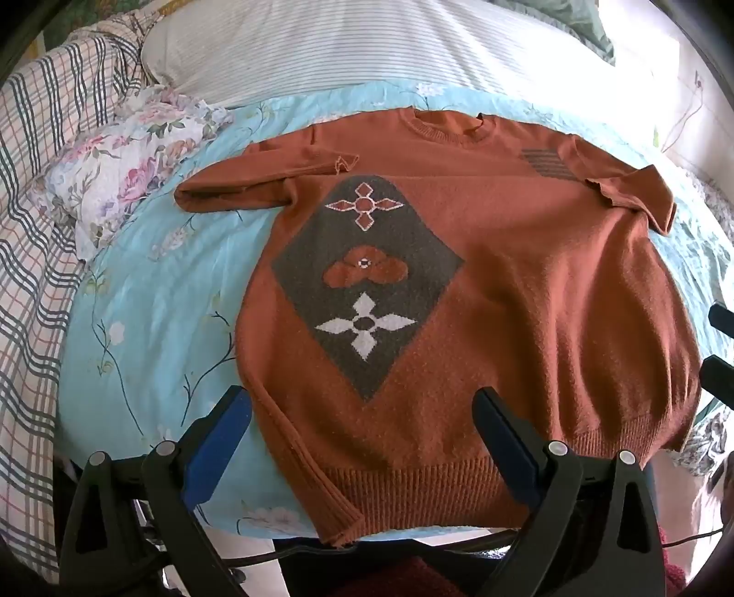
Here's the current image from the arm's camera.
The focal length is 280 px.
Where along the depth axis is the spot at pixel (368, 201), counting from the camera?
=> 26.6 centimeters.
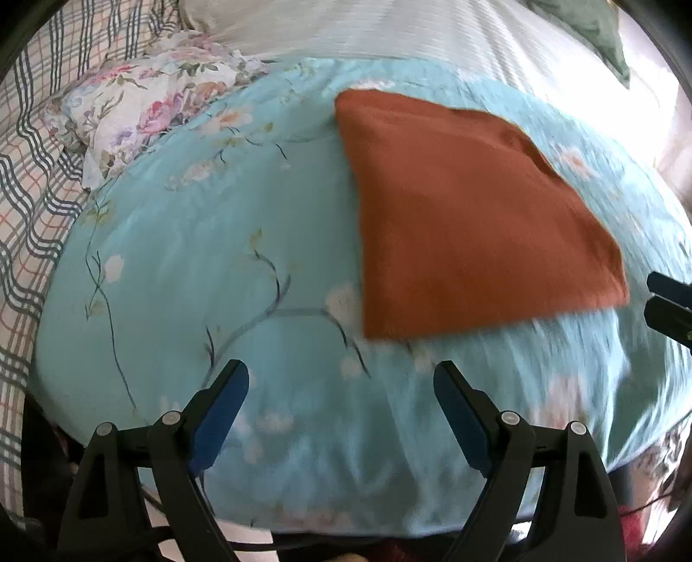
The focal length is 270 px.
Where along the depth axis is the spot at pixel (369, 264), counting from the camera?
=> 14.5 centimeters.
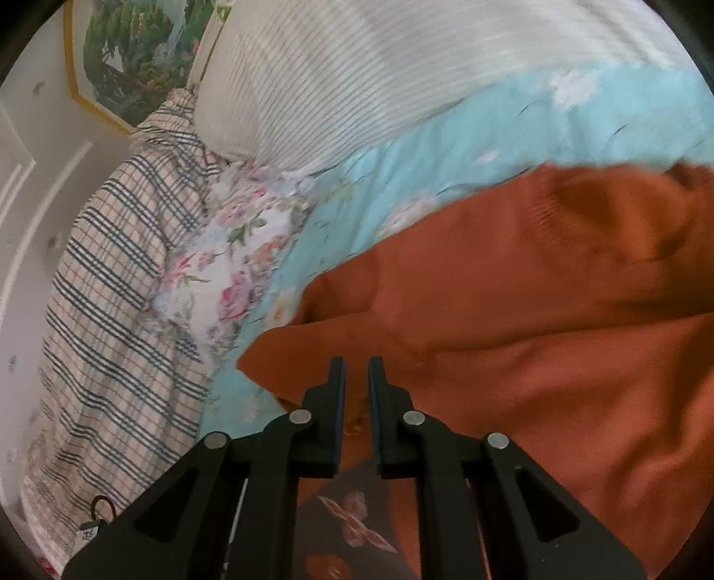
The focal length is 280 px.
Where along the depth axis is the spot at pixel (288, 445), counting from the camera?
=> 6.6 centimeters.
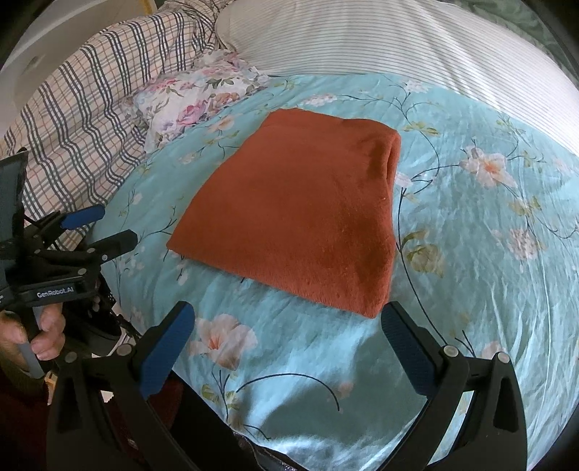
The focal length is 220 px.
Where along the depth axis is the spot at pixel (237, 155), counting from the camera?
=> 30.1 centimeters.
